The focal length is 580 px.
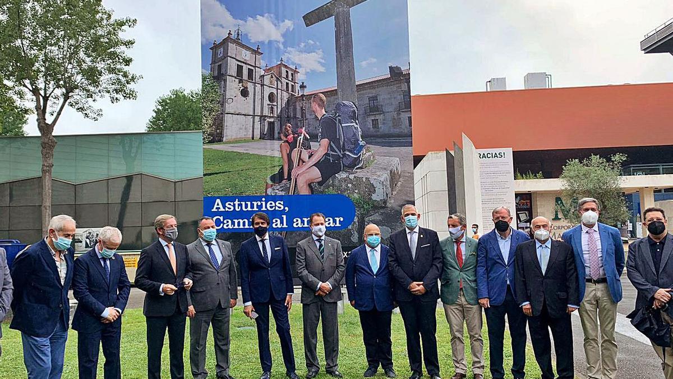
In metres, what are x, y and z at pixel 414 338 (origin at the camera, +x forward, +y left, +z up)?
(6.14, -0.82, -1.57)

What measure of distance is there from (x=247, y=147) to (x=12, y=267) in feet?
17.8

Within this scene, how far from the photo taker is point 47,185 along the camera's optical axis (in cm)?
1655

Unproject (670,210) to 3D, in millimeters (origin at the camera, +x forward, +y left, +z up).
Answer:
(32438, -18602, -1187)

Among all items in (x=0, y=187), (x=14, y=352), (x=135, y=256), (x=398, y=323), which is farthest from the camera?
(x=0, y=187)

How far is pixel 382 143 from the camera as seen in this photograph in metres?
9.98

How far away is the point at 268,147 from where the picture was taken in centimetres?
987

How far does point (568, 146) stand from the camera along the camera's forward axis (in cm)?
3641

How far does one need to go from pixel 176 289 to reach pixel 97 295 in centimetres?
73

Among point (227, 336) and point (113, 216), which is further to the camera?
point (113, 216)

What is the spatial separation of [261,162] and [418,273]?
4402 millimetres

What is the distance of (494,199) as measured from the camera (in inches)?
1287

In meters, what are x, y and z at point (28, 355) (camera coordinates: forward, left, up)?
(4.84, 2.56, -1.37)

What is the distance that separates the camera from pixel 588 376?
5695 millimetres

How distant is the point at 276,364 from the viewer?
7.08 meters

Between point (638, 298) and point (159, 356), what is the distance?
458 cm

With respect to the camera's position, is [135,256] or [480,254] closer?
[480,254]

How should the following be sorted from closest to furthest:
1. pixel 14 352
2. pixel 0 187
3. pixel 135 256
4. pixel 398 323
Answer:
pixel 14 352 < pixel 398 323 < pixel 135 256 < pixel 0 187

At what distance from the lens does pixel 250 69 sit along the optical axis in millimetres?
9969

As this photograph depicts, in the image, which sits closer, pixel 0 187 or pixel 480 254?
pixel 480 254

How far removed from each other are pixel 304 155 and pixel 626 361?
5.51 m

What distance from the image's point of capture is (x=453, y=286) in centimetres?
618

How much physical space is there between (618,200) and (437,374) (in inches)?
1217
